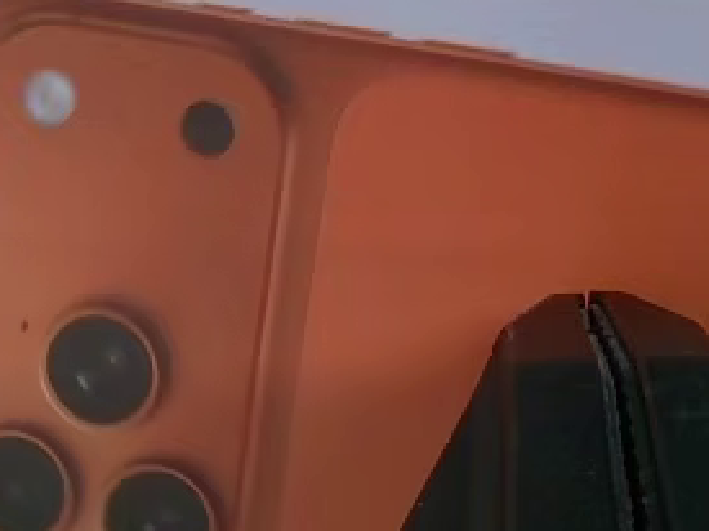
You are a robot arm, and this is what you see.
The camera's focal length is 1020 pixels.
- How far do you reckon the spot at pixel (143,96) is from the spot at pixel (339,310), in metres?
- They're about 0.032m apart.
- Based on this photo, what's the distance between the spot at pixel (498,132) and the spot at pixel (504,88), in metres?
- Just about 0.004m.
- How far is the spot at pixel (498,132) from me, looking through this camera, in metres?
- The spot at pixel (498,132) sits about 0.103m away.
